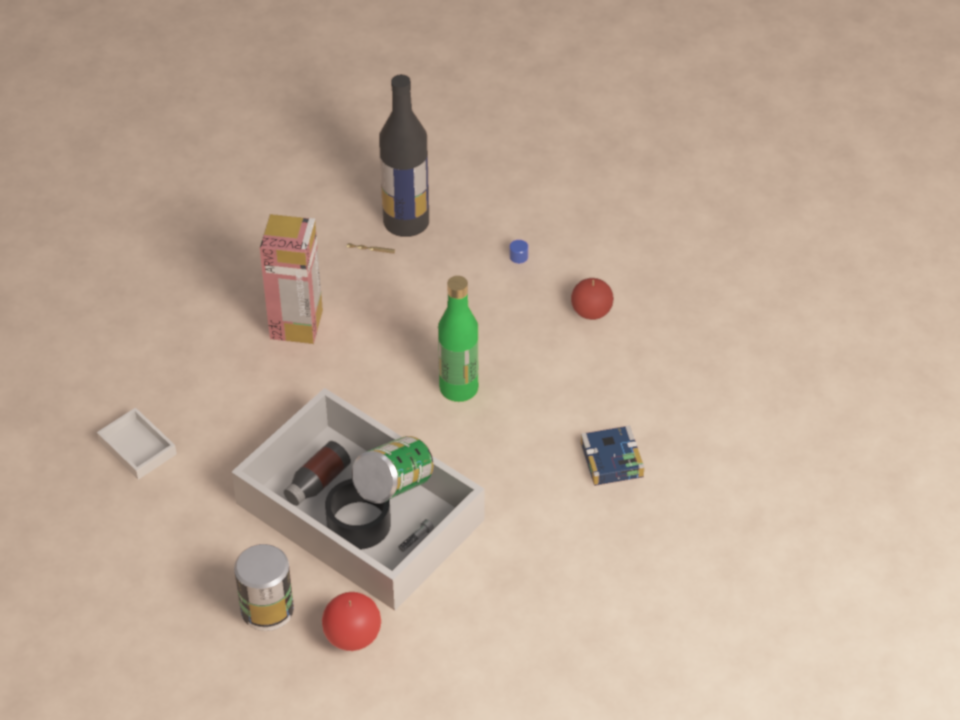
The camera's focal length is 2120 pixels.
### Q: distance between the bottle seen at (317, 472) and the cylinder seen at (518, 251), in m? Answer in a sentence.
I'd say 0.55 m.

### For the log: distance between the box seen at (291, 278) and the spot at pixel (418, 216), in m? Tell me briefly.
About 0.31 m, straight-line.

### I'd like the distance from the camera to the bottle seen at (317, 472). Give it in m. Answer in a sentence.
I'd say 3.05 m.

